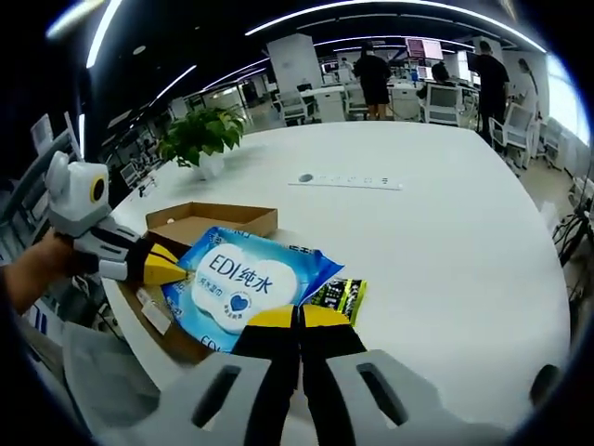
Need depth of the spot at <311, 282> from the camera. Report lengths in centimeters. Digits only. 14.0
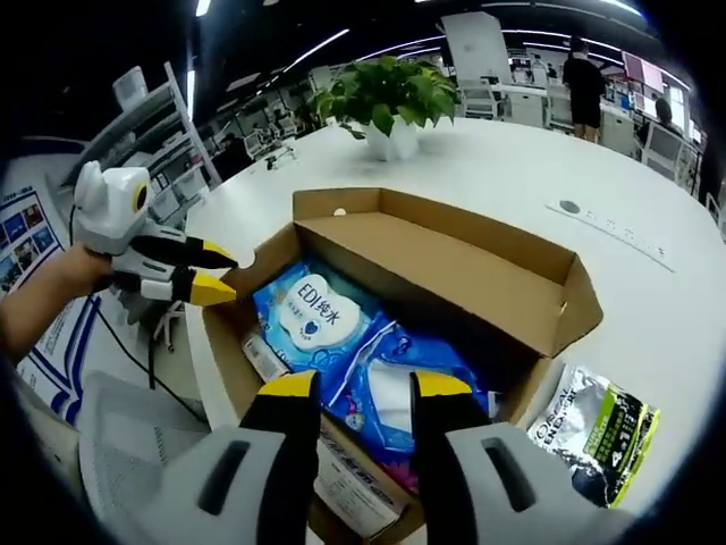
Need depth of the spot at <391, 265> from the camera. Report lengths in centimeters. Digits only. 18.7
